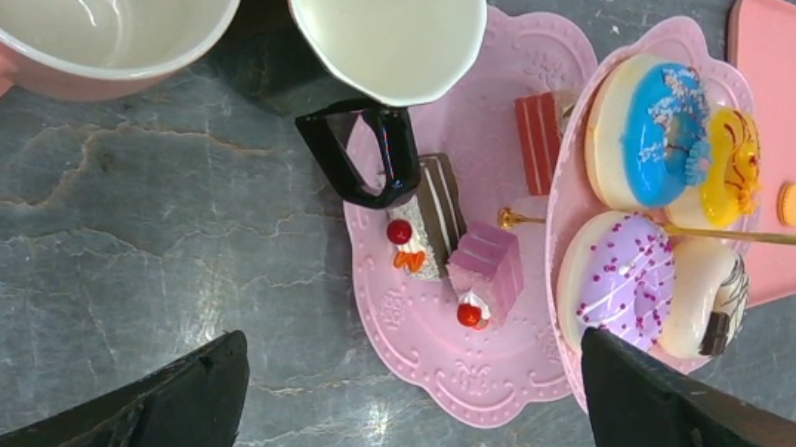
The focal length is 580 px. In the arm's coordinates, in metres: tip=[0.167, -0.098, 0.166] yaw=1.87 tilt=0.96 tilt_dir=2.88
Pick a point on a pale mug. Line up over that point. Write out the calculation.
Pale mug: at (67, 5)
Where the gripper would land: (214, 285)
Error right in the picture ≈ -0.056 m
Error up in the picture ≈ 0.117 m
Picture right, in the arm's axes = (cos(yaw), sin(yaw)) = (cos(1.87), sin(1.87)) = (-0.295, 0.956)
Picture up, in the arm's axes = (-sin(yaw), cos(yaw)) = (-0.956, -0.295)
Move = error right × picture right + error up × picture up = -0.056 × (-0.295, 0.956) + 0.117 × (-0.956, -0.295) = (-0.095, -0.088) m
New position = tip + move = (0.167, -0.098) + (-0.095, -0.088) = (0.072, -0.186) m
Distance to move = √((-0.095)² + (-0.088)²) = 0.129 m
Lined up already (within 0.02 m)? 0.129 ≥ 0.02, so no
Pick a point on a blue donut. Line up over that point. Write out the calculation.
Blue donut: at (666, 148)
Where the gripper would land: (214, 285)
Error right in the picture ≈ 0.151 m
Error up in the picture ≈ 0.061 m
Picture right, in the arm's axes = (cos(yaw), sin(yaw)) = (cos(1.87), sin(1.87)) = (-0.295, 0.956)
Picture up, in the arm's axes = (-sin(yaw), cos(yaw)) = (-0.956, -0.295)
Move = error right × picture right + error up × picture up = 0.151 × (-0.295, 0.956) + 0.061 × (-0.956, -0.295) = (-0.103, 0.126) m
New position = tip + move = (0.167, -0.098) + (-0.103, 0.126) = (0.064, 0.028) m
Distance to move = √((-0.103)² + 0.126²) = 0.163 m
Lined up already (within 0.02 m)? 0.163 ≥ 0.02, so no
